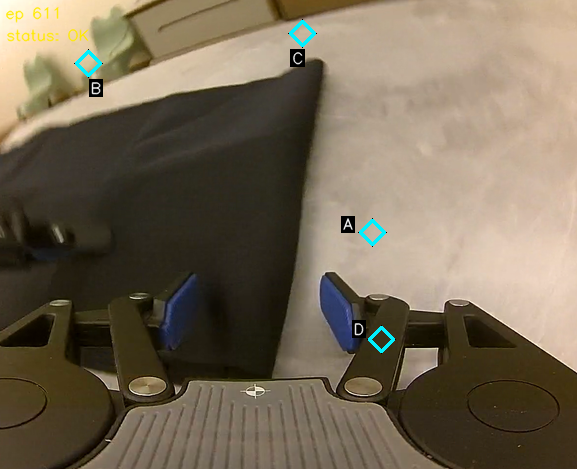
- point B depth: 181.6 centimetres.
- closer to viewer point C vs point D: Point D.
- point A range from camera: 20.1 centimetres.
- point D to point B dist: 239.1 centimetres.
